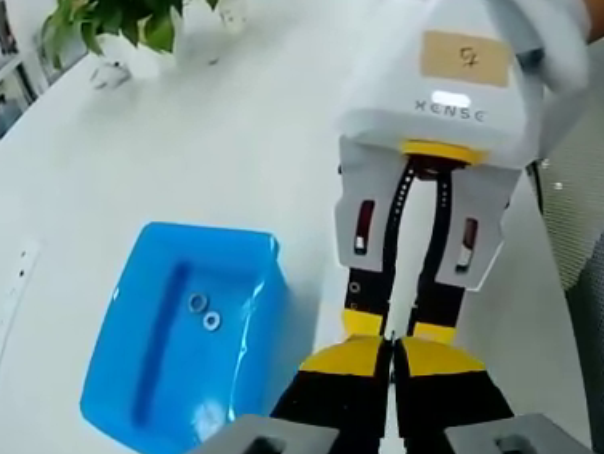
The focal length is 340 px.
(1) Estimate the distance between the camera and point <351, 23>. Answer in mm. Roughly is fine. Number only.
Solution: 610
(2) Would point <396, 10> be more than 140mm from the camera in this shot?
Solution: no
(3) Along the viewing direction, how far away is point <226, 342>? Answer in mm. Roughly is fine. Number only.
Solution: 243
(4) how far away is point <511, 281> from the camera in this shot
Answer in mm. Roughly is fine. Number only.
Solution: 225
